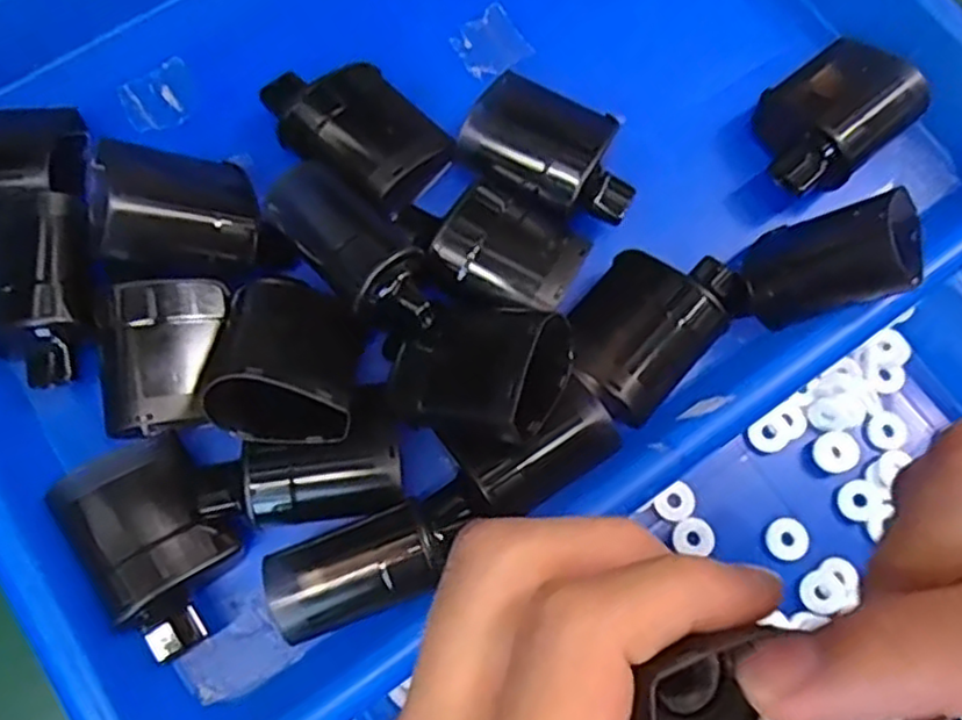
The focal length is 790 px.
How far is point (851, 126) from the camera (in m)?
0.239
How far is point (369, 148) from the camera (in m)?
0.235
